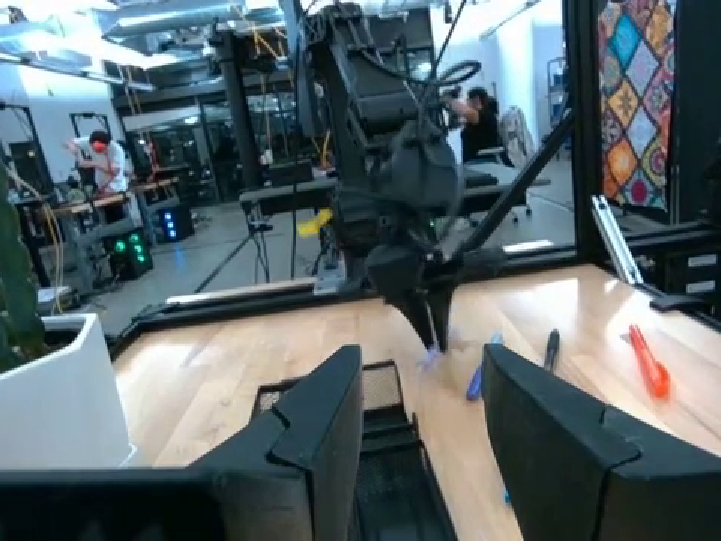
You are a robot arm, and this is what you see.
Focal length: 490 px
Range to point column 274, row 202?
125.0 centimetres or so.
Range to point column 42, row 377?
32.7 centimetres or so.
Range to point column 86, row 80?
473.8 centimetres or so.
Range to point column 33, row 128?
443.0 centimetres or so.
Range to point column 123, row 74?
477.2 centimetres or so.
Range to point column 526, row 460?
8.0 centimetres or so.
